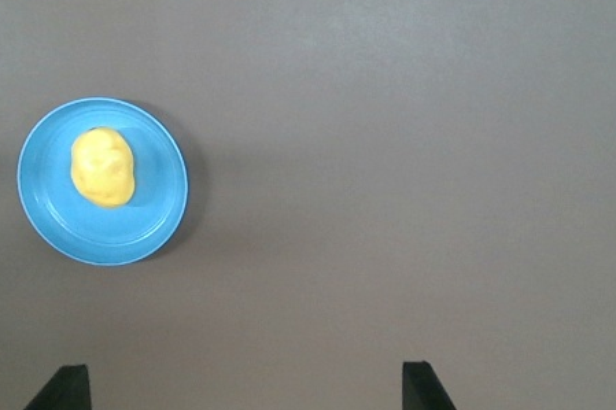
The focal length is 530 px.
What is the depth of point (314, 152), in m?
0.618
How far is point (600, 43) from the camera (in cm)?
59.0
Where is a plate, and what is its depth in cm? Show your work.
Position in the image: (96, 235)
Edges: (18, 181), (187, 181)
Span in pixels = 187 - 18 = 169 px
Actual span ≈ 19.5 cm
Depth = focal length × actual span / span in pixels = 530 × 19.5 / 169 = 61.2 cm
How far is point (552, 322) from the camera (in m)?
0.649
